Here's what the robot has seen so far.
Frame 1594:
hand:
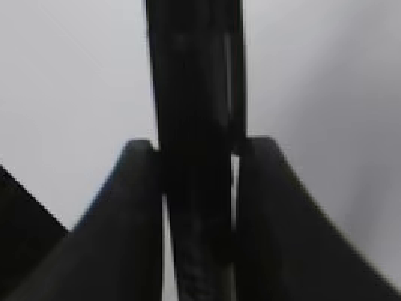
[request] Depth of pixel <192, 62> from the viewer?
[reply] 9.9 cm
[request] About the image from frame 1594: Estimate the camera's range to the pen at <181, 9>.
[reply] 9.5 cm
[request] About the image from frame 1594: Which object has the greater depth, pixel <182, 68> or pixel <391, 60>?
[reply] pixel <391, 60>
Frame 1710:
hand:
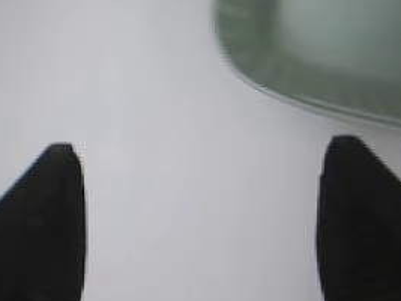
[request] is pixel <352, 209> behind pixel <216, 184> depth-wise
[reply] no
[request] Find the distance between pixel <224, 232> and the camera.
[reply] 36.8 cm
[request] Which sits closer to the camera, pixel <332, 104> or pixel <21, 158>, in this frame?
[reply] pixel <332, 104>
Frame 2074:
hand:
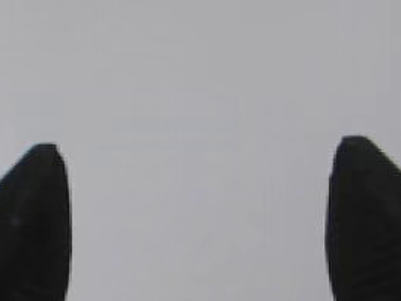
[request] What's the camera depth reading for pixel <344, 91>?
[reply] 39.8 cm
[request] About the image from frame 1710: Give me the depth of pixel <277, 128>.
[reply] 36.0 cm
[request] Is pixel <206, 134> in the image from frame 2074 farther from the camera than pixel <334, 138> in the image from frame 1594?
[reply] yes
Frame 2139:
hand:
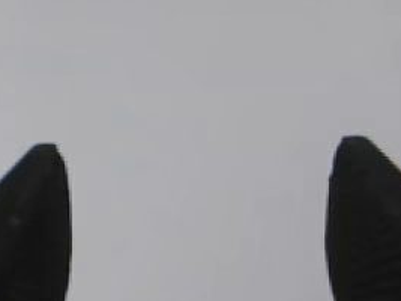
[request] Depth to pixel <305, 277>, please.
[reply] 34.7 cm
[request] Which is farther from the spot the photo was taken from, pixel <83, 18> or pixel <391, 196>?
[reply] pixel <83, 18>
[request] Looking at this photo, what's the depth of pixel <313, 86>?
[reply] 39.9 cm
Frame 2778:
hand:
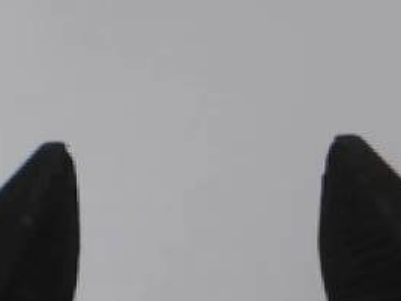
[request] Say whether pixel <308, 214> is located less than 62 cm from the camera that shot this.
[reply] yes
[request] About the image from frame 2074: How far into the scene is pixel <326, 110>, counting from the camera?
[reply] 39.1 cm
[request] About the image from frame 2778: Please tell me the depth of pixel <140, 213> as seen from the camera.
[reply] 36.3 cm
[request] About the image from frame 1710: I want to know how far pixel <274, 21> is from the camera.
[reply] 35.4 cm
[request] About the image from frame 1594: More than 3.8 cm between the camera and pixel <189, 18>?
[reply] yes
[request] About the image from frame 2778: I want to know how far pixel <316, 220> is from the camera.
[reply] 35.9 cm
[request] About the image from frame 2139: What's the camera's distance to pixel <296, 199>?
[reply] 36.7 cm
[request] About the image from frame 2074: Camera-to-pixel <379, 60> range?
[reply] 40.8 cm
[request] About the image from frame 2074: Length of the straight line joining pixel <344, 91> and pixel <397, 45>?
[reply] 4.6 cm
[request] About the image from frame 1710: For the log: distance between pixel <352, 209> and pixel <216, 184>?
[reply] 26.6 cm
